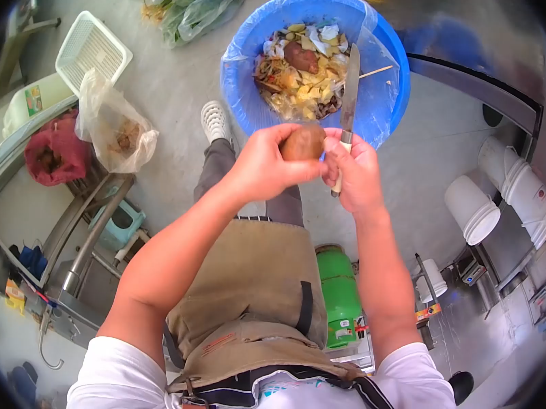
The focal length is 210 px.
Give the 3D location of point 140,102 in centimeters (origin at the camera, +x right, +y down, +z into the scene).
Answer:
(-56.8, -43.5, 69.1)

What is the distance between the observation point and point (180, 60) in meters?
0.616

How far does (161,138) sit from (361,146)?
0.868 m

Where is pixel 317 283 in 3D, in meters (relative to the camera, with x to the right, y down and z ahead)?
(0.105, 0.190, 0.470)

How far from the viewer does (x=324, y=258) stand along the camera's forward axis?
126.5cm

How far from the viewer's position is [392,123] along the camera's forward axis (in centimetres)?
41.9

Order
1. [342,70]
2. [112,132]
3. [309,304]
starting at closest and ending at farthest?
[309,304] < [342,70] < [112,132]

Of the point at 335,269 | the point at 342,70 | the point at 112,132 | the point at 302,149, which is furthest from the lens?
the point at 335,269

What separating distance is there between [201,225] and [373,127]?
463 mm

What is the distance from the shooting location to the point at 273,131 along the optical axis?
0.806ft

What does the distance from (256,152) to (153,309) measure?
0.238 m

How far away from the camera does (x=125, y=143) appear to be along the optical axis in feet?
2.593

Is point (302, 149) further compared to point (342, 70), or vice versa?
point (342, 70)

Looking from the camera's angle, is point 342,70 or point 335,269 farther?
point 335,269

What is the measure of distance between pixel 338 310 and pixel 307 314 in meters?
0.876

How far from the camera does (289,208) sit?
59.6 centimetres

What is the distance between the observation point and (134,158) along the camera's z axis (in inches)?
29.68

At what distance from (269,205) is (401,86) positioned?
1.625 feet

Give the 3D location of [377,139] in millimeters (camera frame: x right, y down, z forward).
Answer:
(255, -156, 450)

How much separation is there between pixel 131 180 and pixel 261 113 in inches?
32.02

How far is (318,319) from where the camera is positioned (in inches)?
16.39

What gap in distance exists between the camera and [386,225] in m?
0.262
